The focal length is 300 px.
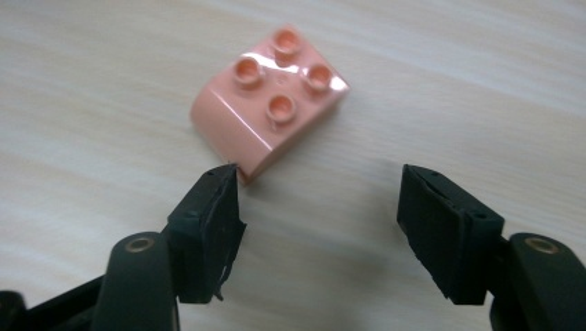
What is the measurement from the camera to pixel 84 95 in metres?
0.12

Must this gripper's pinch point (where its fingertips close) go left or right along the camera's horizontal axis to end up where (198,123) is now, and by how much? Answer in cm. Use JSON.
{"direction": "left", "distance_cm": 4.2}

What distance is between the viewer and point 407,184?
3.44 inches

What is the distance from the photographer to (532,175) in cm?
11.7

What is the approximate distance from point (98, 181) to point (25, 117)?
3.9 cm

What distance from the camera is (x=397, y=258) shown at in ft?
0.36

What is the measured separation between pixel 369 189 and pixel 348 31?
0.07 metres

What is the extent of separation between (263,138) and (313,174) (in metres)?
0.03

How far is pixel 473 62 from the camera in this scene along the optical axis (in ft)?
0.41

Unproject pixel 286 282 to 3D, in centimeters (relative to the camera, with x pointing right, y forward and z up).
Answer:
(-0.2, 10.6, -4.1)

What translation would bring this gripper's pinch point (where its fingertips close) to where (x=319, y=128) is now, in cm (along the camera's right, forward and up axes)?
(0.2, 0.5, 2.1)

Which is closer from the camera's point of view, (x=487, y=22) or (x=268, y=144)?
(x=268, y=144)

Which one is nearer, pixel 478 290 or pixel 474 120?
pixel 478 290

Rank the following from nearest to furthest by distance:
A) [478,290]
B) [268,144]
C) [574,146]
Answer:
[478,290]
[268,144]
[574,146]

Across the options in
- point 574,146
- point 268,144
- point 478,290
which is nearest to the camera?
point 478,290

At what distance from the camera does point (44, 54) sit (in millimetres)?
119

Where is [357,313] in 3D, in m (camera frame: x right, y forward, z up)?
(0.023, 0.105, -0.052)

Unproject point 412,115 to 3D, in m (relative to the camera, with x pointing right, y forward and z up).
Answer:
(0.048, 0.120, 0.020)

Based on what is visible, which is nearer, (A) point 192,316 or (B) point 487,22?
(A) point 192,316

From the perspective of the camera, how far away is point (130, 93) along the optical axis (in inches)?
4.63

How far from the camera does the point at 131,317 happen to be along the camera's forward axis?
4.5 centimetres

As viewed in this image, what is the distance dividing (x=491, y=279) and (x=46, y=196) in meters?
0.14

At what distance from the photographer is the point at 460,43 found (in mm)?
127

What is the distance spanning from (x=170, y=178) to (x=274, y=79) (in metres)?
0.05

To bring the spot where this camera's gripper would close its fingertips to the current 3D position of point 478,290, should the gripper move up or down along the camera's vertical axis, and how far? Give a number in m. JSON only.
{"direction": "down", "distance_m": 0.022}

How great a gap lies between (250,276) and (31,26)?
0.438 ft

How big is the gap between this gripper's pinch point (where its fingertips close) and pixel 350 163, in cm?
1.5
